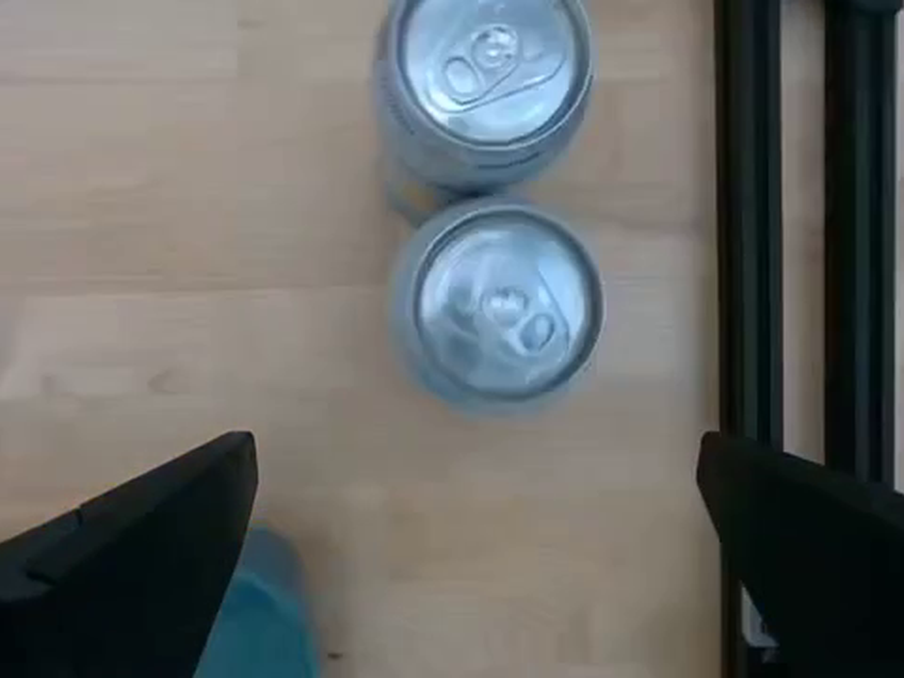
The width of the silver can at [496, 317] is 5.9 cm.
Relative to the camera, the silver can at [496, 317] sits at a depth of 16.7 cm.
